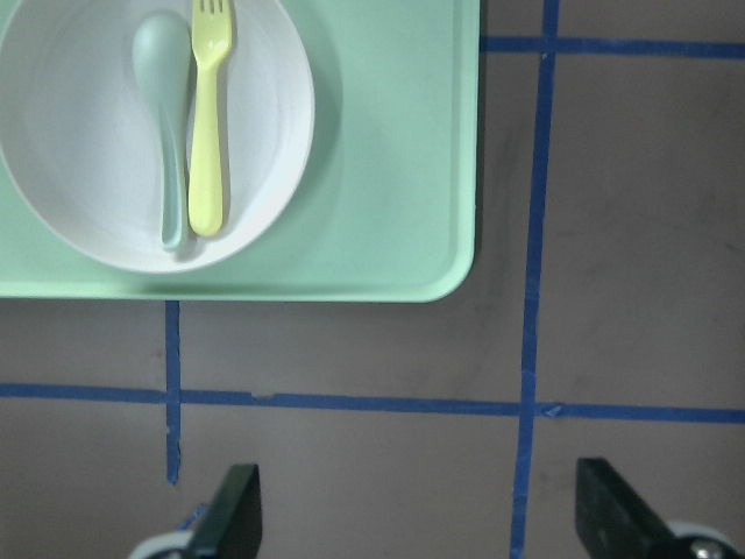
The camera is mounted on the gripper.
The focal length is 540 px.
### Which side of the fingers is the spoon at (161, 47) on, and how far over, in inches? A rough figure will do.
For the spoon at (161, 47): 6 inches left.

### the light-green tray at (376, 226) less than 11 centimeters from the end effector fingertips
nope

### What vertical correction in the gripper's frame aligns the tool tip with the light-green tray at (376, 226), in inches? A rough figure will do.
It's 3 inches up in the gripper's frame.

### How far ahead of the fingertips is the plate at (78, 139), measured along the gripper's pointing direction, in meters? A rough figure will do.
The plate at (78, 139): 0.20 meters.

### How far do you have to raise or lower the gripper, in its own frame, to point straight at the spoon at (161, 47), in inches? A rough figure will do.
Go 7 inches up.

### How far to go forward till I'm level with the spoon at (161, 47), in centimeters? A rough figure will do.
That'd be 19 centimeters.

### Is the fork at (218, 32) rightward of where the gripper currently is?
nope

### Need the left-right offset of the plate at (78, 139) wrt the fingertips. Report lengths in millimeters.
Probably 208 millimeters left.

